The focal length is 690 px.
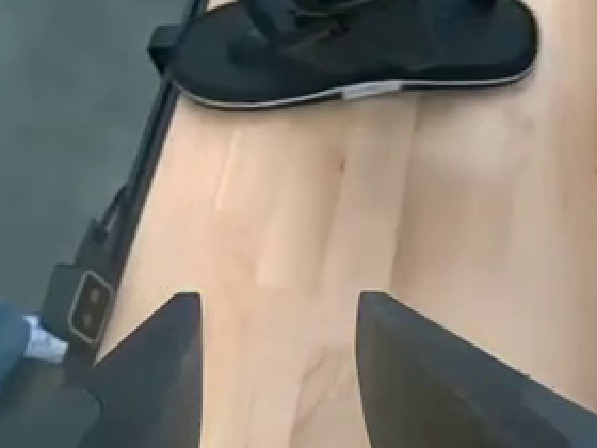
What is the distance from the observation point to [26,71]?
178.8 centimetres

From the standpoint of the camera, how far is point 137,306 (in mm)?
501

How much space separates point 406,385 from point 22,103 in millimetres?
1839

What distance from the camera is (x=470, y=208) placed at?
0.50 metres

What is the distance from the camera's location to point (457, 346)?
88mm

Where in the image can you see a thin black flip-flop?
(357, 43)

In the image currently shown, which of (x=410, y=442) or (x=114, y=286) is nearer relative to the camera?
(x=410, y=442)

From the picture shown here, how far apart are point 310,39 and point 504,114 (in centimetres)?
15.3

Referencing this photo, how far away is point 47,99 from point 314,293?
4.787 feet

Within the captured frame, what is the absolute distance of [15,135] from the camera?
66.74 inches

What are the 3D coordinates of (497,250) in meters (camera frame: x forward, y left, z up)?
(0.479, -0.131, -0.017)

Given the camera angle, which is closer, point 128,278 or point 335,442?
point 335,442

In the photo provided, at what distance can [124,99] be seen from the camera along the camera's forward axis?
1686 millimetres

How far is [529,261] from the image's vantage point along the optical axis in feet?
1.55

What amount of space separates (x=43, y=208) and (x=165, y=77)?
111.2cm

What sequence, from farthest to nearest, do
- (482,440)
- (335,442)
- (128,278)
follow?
(128,278) > (335,442) > (482,440)

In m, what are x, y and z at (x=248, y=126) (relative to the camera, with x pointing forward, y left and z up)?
(0.555, 0.042, 0.078)

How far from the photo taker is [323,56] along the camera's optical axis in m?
0.54
